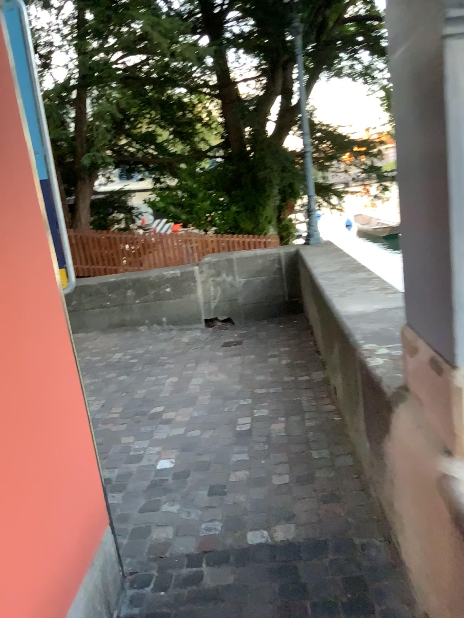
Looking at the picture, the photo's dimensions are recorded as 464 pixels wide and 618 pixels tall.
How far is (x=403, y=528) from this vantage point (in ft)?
5.63

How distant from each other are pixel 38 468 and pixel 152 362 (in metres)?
3.42

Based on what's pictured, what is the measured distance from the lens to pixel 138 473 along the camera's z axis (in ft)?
8.88

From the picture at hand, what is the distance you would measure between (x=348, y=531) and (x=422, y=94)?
162 cm

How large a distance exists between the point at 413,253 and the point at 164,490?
1737mm

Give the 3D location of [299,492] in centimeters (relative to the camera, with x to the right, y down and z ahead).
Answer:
(32, 87, 236)

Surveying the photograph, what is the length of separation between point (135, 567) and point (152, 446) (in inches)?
41.2

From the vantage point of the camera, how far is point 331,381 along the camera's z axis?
3543mm

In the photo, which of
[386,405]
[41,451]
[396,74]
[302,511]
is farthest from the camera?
[302,511]

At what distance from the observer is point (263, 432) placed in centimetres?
303

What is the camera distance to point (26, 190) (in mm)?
1429

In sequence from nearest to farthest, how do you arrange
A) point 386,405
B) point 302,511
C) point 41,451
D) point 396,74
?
point 41,451
point 396,74
point 386,405
point 302,511

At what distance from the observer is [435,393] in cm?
138

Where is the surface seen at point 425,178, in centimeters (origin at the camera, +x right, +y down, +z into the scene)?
(47, -30, 125)

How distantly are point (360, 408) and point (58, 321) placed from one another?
5.02 feet

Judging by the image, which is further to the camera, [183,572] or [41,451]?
[183,572]

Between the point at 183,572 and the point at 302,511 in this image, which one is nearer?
the point at 183,572

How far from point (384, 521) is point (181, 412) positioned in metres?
1.77

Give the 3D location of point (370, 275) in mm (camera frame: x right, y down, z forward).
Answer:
(992, -193, 3672)

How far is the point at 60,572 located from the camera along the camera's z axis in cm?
140

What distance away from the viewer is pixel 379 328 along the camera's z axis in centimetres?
235

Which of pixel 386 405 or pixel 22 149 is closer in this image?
pixel 22 149

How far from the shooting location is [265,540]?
2.06m
